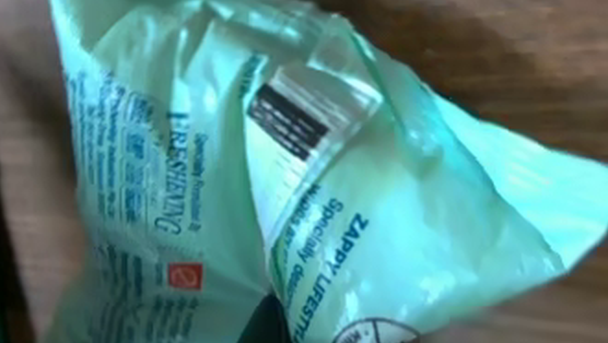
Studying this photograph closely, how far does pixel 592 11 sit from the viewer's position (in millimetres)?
83

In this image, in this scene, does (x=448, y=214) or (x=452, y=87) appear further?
(x=452, y=87)

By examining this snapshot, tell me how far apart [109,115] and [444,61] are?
0.053 metres

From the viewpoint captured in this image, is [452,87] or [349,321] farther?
[452,87]

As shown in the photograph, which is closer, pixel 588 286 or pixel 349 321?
pixel 349 321

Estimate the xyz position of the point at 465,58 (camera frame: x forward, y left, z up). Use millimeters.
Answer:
(93, -26, 18)

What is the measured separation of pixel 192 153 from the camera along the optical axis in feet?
0.286

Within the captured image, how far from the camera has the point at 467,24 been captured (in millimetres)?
91

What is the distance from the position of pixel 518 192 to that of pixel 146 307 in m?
0.069

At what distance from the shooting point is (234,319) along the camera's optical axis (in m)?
0.103

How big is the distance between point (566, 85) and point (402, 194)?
35 millimetres

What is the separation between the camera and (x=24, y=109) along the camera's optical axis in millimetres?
146

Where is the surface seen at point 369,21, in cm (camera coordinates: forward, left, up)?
(9.8, -1.1, 2.5)

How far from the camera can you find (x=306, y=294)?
0.076m

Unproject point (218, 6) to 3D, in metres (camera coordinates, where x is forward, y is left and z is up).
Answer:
(0.082, 0.012, 0.023)

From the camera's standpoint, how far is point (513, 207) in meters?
0.076

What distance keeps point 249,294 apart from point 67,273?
0.080 metres

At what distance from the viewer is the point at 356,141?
0.072 meters

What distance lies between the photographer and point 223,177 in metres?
0.087

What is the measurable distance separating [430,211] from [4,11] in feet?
0.377
